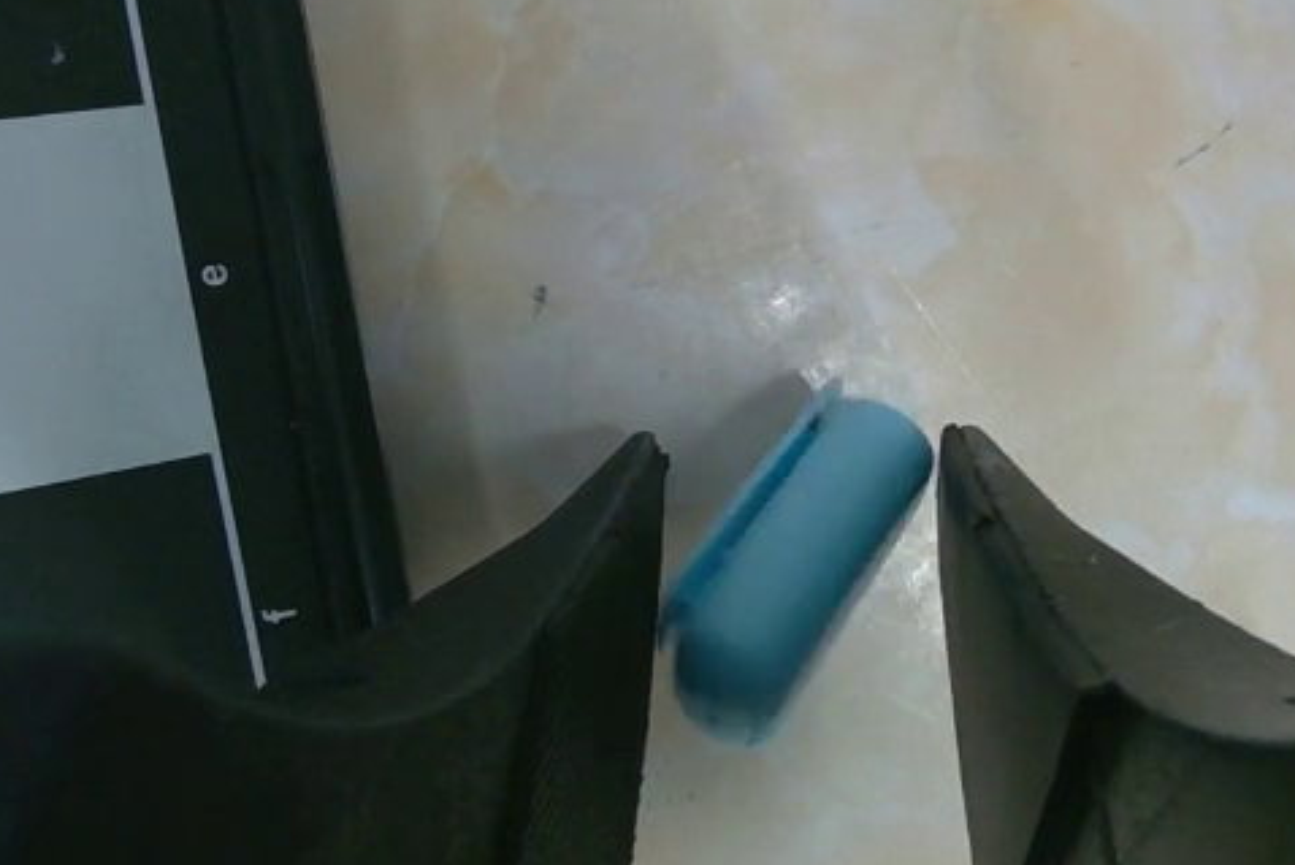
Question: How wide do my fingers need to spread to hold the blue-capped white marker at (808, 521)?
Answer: 1.9 cm or so.

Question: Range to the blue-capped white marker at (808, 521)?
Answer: Depth: 13.8 cm.

